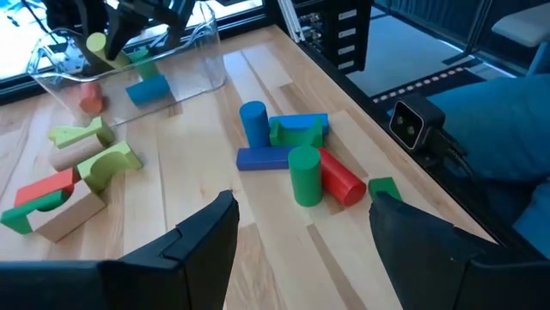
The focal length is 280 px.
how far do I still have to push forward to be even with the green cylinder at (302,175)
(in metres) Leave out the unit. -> 0.13
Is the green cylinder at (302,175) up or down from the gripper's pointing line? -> down
